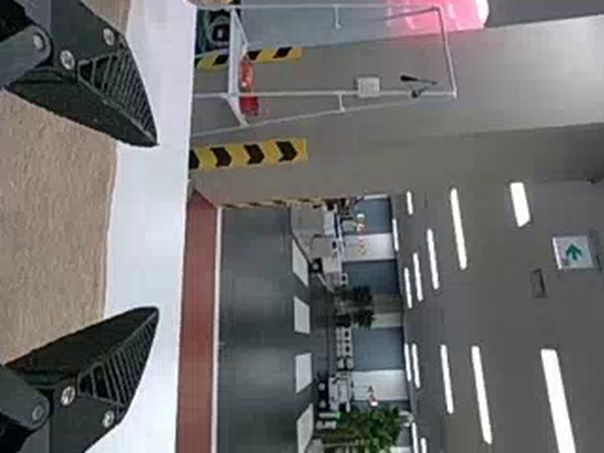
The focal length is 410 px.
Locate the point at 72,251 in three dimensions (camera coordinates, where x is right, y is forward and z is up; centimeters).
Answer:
(-18.1, 32.6, -2.0)

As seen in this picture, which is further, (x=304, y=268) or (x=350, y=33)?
(x=304, y=268)

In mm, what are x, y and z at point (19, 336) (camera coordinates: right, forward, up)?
(-188, 275, -74)

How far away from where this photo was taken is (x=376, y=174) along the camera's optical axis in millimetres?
2571

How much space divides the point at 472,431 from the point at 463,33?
240.53 inches

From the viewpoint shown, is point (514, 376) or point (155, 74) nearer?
point (155, 74)

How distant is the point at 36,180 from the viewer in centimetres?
29.5

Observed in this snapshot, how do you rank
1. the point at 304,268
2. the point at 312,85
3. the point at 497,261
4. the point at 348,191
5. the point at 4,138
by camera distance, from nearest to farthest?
the point at 4,138, the point at 312,85, the point at 348,191, the point at 497,261, the point at 304,268

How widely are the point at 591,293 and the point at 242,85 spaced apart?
9.104ft

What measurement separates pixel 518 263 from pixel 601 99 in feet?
8.05

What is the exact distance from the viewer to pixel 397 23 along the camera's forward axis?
2.39 meters

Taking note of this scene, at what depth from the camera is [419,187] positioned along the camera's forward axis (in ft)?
9.19

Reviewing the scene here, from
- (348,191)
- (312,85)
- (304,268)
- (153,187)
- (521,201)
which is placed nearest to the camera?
(153,187)

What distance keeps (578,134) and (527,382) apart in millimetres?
3005

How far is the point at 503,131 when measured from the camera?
210.5cm

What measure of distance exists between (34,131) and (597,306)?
344.6 centimetres

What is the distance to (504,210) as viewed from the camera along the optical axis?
4438 millimetres

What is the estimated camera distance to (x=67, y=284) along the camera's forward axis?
12.58 inches

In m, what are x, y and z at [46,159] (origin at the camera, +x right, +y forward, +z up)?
(-0.189, 0.304, 0.050)

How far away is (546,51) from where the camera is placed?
7.186 feet

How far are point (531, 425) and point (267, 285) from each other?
3.15 metres

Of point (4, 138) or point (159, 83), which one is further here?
point (159, 83)

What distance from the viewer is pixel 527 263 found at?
12.906 ft
